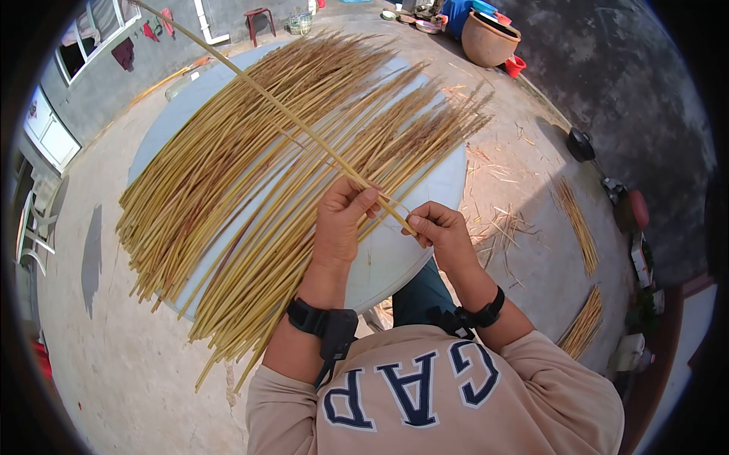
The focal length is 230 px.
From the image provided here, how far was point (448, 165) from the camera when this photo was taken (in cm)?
44.1

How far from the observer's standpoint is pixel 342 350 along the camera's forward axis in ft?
0.817

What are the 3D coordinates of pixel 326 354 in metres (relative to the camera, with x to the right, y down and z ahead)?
(-0.048, 0.159, 0.250)

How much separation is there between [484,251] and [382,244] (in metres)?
0.997

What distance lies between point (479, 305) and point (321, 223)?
24.9cm

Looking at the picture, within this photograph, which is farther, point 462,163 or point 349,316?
point 462,163

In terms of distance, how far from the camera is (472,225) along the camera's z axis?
1.191 m

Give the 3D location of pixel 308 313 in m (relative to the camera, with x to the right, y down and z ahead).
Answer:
(-0.070, 0.108, 0.264)

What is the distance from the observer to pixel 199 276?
1.050ft

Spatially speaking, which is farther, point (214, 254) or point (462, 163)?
point (462, 163)

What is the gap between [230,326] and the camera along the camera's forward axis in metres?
0.296

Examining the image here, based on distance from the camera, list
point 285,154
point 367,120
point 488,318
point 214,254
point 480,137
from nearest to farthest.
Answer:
point 488,318, point 214,254, point 285,154, point 367,120, point 480,137

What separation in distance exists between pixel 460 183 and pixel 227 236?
0.449 meters

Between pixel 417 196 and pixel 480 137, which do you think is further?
pixel 480 137

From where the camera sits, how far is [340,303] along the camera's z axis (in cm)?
29.8

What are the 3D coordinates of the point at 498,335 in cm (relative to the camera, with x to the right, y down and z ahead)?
(20.3, 17.0, 28.6)

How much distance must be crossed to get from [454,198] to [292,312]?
0.341 metres

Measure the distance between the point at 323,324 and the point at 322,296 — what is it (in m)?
0.037

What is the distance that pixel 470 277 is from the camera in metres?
0.291

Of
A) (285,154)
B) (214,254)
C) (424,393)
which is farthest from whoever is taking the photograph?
(285,154)

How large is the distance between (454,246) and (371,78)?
479 mm

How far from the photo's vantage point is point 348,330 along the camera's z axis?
24.6 cm

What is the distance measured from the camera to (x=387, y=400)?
0.208 m
